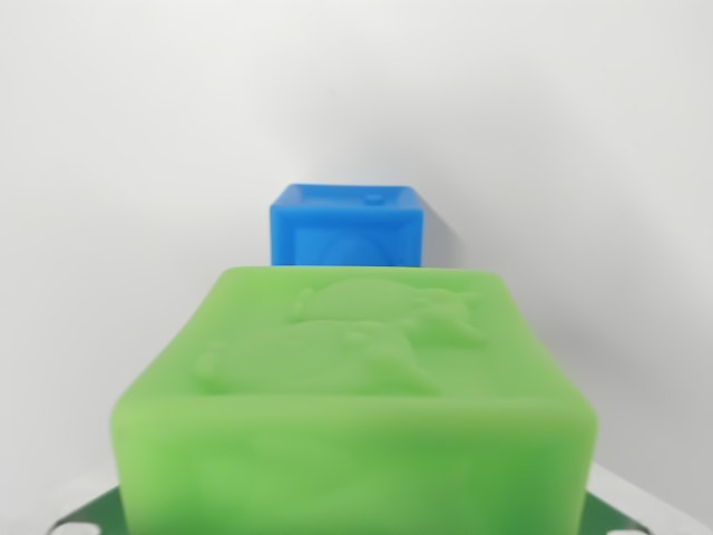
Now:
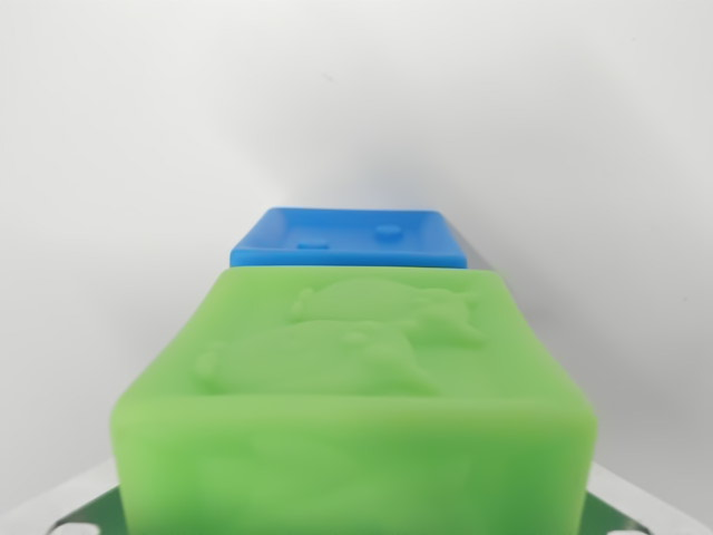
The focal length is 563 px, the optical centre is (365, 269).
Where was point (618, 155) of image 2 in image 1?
[536, 146]
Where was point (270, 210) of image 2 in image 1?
[289, 185]
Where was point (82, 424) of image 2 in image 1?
[151, 345]
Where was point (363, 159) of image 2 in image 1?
[356, 149]
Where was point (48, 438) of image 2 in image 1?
[125, 357]
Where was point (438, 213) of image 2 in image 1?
[410, 187]
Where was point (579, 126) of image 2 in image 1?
[508, 125]
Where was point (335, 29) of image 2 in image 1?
[336, 58]
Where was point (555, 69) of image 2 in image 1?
[489, 86]
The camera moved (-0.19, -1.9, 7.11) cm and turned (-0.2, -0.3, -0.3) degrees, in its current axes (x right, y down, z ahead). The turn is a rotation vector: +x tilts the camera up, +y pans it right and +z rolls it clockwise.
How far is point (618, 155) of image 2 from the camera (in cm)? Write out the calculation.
Match in image 1: (536, 146)
Lens distortion: small
Without the rotation = (536, 146) rotated by (0.2, 0.3, 0.3) degrees = (540, 145)
Disparity in x = 540 - 618 = -78 px
Pixels from centre = 540 - 365 = 175 px
Depth = (focal length · move right - pixels from centre · move ahead) / disparity = (563 · (-0.19) - 175 · 7.11) / (-78) = (-106.97 - 1244.25) / (-78) = -1351.22 / (-78) = 17.3 cm
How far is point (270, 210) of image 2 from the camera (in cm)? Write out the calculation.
Match in image 1: (289, 185)
Lens distortion: small
Without the rotation = (289, 185) rotated by (0.2, 0.3, 0.3) degrees = (292, 183)
Disparity in y = 183 - 210 = -27 px
Pixels from centre = 183 - 269 = -86 px
Depth = (focal length · move down - pixels from centre · move ahead) / disparity = (563 · (-1.9) - (-86) · 7.11) / (-27) = (-1069.7 - (-611.46)) / (-27) = -458.24 / (-27) = 17.0 cm
